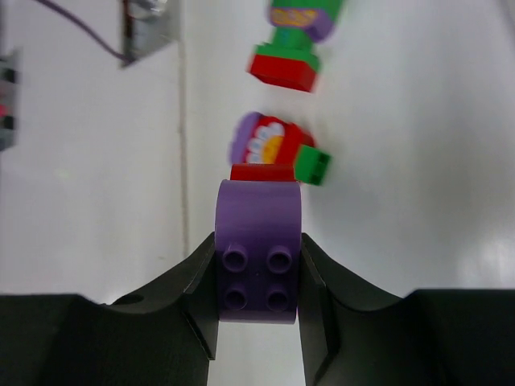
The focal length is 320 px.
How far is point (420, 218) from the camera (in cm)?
25.5
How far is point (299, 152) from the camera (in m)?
0.28
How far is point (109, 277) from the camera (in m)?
0.47
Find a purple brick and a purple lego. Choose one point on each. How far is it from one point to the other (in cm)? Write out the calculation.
Purple brick: pixel (257, 229), depth ≈ 11.6 cm
Purple lego: pixel (257, 250), depth ≈ 11.6 cm
Offset across the image ≈ 0.8 cm
Depth offset = 11.6 - 11.6 = 0.0 cm
Distance = √(offset across the image² + depth offset²) = √(0.8² + 0.0²) = 0.8 cm
